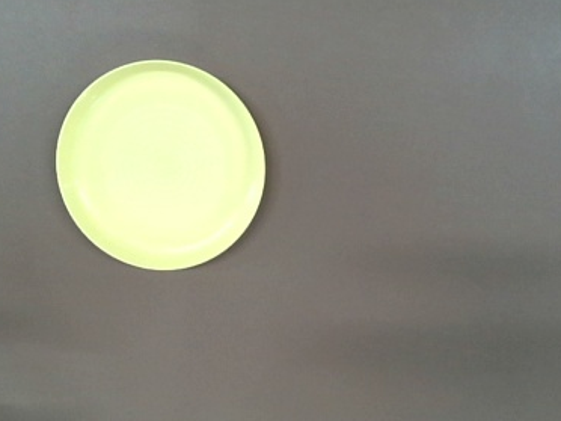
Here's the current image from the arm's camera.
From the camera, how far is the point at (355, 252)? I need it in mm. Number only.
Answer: 554
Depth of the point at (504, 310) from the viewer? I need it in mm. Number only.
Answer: 567
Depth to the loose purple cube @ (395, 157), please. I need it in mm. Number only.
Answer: No loose purple cube in view
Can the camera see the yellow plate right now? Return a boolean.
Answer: True
